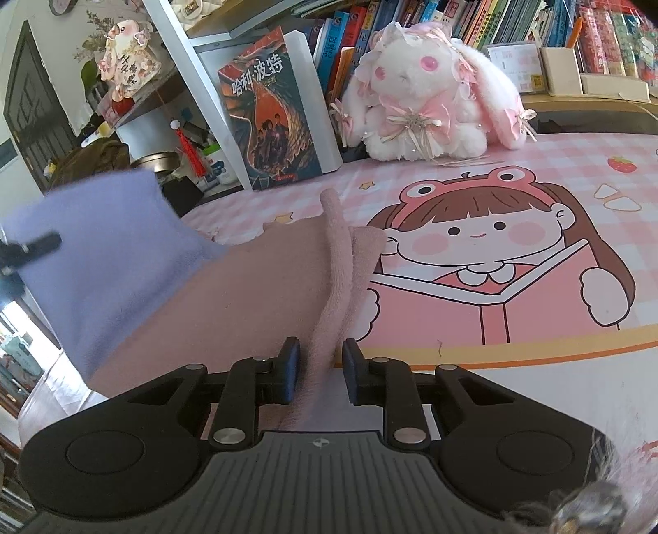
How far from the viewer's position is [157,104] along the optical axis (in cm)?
72.1

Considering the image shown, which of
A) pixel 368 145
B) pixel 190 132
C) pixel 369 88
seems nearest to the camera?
pixel 369 88

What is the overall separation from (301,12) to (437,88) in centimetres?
27.8

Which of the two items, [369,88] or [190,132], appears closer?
[369,88]

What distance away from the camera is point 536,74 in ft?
0.939

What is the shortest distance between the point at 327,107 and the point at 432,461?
0.479m

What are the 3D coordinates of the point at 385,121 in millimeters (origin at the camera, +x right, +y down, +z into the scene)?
(82, -186, 338)

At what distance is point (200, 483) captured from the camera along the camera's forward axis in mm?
42

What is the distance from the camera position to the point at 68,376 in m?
0.298

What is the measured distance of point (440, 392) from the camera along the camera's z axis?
79 millimetres

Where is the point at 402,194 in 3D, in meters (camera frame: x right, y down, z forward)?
(0.086, -0.081, 0.300)

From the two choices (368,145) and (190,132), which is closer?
(368,145)

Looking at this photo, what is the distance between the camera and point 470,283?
6.90 inches

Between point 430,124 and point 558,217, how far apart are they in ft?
0.597

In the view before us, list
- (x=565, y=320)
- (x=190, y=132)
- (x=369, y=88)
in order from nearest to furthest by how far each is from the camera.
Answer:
(x=565, y=320), (x=369, y=88), (x=190, y=132)

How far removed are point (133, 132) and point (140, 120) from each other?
0.157 feet

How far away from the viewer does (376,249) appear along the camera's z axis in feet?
0.733

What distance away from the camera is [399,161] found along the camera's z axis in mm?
368

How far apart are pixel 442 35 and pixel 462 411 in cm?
36.6

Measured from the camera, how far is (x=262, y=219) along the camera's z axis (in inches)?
15.76

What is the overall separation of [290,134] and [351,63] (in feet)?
0.545

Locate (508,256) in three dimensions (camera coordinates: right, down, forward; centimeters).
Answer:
(12.7, -1.1, 17.7)

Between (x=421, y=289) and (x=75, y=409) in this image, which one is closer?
(x=421, y=289)
